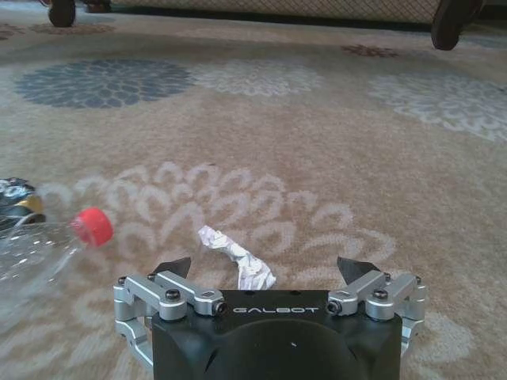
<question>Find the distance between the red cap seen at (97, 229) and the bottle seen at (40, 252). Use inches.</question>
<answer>2.5 in</answer>
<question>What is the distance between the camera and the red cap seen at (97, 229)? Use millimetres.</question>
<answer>250 mm</answer>
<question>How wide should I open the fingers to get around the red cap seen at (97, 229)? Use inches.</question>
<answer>1.0 in</answer>
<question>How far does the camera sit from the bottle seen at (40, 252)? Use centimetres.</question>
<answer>26.3 cm</answer>
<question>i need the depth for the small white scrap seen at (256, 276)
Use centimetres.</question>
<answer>25.1 cm</answer>
